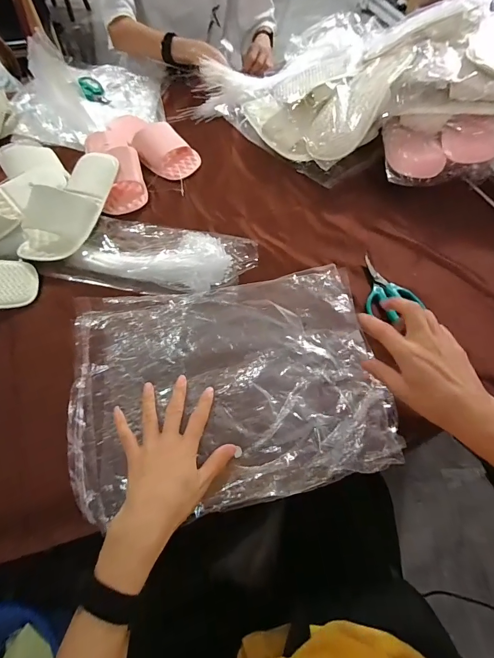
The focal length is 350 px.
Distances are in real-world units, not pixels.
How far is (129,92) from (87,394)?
30.12 inches

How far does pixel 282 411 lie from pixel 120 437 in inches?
7.53

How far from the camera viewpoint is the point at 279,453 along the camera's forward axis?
0.41 metres

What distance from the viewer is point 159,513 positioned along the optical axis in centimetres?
33.0

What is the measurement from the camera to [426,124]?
65.3 centimetres

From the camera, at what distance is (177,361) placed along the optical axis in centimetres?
46.8

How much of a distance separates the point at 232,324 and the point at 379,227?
35.5cm

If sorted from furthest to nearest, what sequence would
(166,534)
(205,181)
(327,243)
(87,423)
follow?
(205,181) → (327,243) → (87,423) → (166,534)

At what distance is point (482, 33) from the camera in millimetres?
631

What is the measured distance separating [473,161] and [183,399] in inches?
25.31

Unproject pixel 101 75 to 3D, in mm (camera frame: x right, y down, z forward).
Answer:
(-361, -627, 874)

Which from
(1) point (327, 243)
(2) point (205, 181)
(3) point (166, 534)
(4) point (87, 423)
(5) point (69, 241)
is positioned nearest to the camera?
(3) point (166, 534)

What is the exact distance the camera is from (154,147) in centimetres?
69.8

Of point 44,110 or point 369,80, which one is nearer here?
point 369,80

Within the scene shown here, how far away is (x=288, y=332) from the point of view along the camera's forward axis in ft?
1.58

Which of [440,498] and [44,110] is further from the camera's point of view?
[440,498]

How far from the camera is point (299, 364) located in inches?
18.20

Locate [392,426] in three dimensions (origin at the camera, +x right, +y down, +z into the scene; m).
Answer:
(0.178, 0.120, 0.433)

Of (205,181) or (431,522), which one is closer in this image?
(205,181)

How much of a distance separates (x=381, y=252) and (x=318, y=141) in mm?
250

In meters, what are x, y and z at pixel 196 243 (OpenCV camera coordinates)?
(-0.076, -0.128, 0.529)

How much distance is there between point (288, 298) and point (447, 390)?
0.762 ft

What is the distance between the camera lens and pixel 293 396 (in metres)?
0.44
